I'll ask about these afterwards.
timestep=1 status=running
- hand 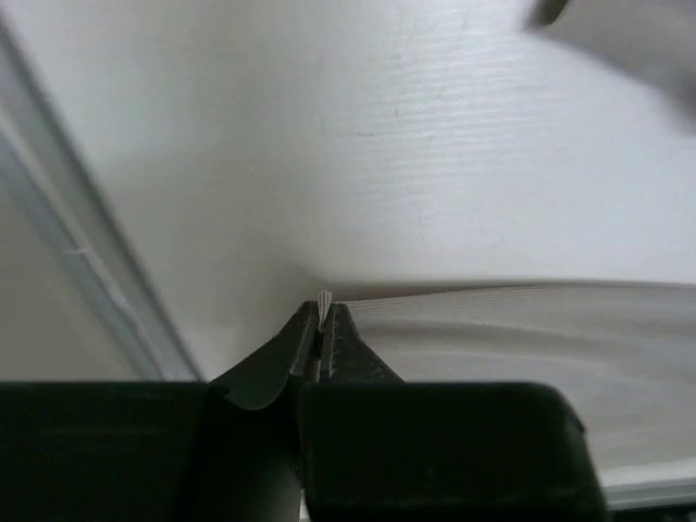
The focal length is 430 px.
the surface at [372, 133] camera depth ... 4.7 in
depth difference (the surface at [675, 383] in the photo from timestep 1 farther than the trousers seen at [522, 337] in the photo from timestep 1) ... 1.3 in
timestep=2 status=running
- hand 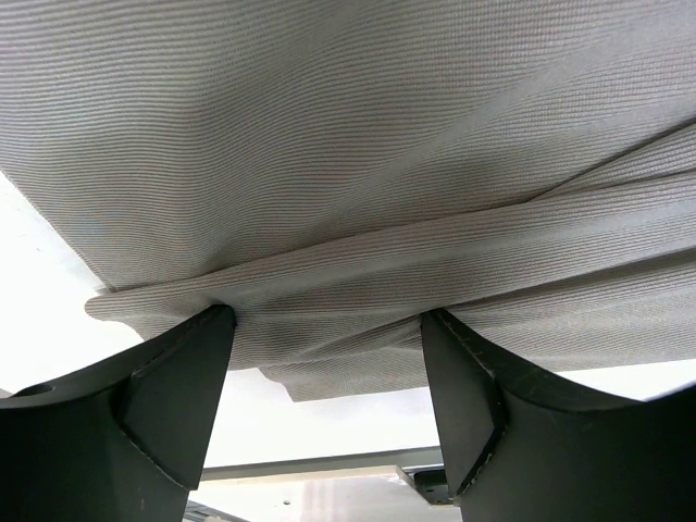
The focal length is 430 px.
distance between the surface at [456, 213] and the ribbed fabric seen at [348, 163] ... 1.3 in
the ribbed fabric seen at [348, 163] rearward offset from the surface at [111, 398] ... 0.9 in
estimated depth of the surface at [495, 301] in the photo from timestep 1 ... 6.6 in
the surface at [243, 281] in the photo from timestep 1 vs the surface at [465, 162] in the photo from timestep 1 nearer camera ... The surface at [465, 162] in the photo from timestep 1
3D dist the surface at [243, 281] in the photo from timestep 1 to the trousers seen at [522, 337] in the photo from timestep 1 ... 4.7 in
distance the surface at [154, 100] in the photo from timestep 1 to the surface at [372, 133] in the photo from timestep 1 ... 2.3 in
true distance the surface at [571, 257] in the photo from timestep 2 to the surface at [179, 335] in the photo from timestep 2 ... 4.2 in
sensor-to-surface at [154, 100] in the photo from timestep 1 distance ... 4.4 in
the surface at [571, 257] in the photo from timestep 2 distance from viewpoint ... 4.6 in
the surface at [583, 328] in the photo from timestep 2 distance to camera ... 5.9 in
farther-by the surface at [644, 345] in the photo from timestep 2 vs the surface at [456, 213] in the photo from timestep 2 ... 1.7 in
